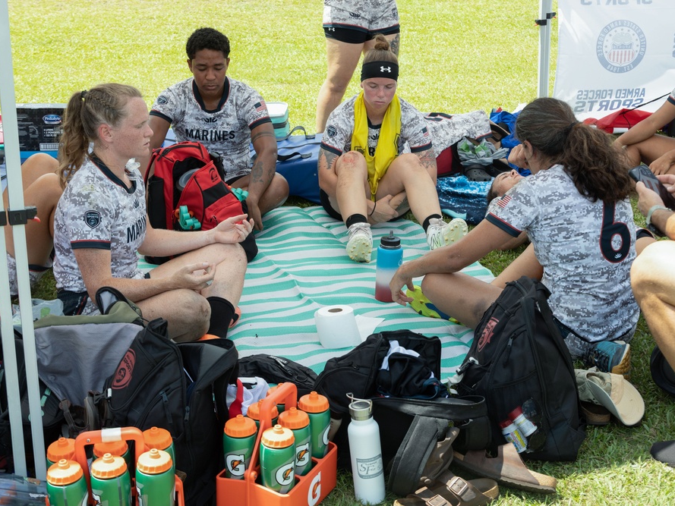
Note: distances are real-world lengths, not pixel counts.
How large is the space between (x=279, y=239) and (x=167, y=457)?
2987 millimetres

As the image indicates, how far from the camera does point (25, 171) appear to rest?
4383 millimetres

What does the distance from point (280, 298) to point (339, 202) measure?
0.93m

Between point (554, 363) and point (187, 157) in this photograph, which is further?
point (187, 157)

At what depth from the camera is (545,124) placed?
3.31 metres

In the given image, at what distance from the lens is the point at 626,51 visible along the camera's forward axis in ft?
23.0

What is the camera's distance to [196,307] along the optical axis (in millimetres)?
3394

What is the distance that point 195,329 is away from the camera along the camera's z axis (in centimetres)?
344

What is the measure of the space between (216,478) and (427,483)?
68 centimetres

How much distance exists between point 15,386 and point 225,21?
47.3 ft

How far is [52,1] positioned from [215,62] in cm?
1446

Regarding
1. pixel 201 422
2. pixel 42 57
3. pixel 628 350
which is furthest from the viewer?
pixel 42 57

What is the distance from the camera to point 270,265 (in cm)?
477

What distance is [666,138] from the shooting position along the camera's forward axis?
580 cm

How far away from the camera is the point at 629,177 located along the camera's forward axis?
10.6ft

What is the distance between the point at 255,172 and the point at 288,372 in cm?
225

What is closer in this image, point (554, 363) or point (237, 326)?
point (554, 363)

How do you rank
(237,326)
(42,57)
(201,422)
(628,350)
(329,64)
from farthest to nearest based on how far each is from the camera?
(42,57) → (329,64) → (237,326) → (628,350) → (201,422)

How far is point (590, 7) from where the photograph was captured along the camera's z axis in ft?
22.5

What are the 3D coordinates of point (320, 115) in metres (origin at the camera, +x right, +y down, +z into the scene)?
(-0.14, -1.13, 6.64)

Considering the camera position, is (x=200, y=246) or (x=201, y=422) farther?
(x=200, y=246)

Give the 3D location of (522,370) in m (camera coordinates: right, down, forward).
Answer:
(0.63, 0.40, 2.73)

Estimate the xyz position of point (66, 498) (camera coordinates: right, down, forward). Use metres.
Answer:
(-0.74, 0.67, 2.19)
